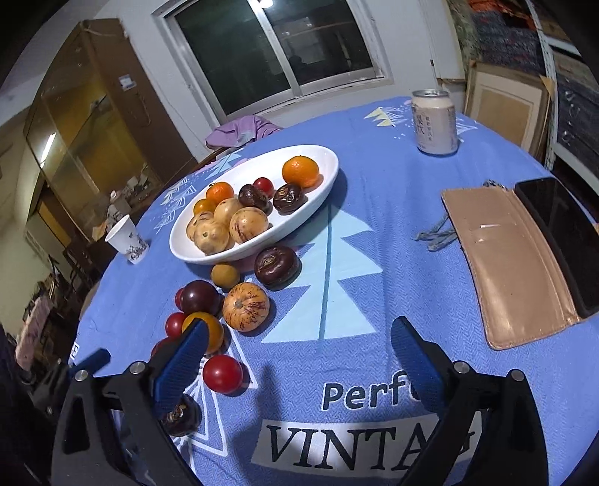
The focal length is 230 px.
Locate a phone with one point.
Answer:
[562, 236]

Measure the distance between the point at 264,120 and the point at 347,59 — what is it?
698mm

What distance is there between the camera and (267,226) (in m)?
0.248

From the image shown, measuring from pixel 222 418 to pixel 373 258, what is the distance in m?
0.180

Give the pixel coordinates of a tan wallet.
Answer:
(513,269)

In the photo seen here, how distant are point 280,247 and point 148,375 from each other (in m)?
0.165

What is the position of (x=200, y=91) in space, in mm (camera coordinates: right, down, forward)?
(-658, -1071, 1119)

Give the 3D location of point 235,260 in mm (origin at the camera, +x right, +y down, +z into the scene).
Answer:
(-67, 5, 230)

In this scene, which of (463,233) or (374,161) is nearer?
(463,233)

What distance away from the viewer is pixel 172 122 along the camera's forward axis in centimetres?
117.9

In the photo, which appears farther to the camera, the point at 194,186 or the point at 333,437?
the point at 194,186

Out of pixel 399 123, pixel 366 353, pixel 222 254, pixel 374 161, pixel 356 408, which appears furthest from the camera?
pixel 399 123

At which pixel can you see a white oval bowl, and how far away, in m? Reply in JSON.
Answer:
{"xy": [330, 180], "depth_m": 0.231}

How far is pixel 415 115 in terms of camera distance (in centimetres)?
24.3

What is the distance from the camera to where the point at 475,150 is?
0.764ft

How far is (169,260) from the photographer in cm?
32.7

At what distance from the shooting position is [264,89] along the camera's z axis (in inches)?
47.24

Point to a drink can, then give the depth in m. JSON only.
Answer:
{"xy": [434, 122], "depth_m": 0.225}

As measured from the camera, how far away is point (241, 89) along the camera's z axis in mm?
1201

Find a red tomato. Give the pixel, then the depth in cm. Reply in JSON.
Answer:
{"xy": [222, 373], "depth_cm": 14.0}

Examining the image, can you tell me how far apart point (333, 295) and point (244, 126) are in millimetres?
1125

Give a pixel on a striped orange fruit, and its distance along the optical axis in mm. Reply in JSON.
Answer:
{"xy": [246, 307], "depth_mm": 172}

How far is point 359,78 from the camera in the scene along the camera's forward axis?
1.086 m
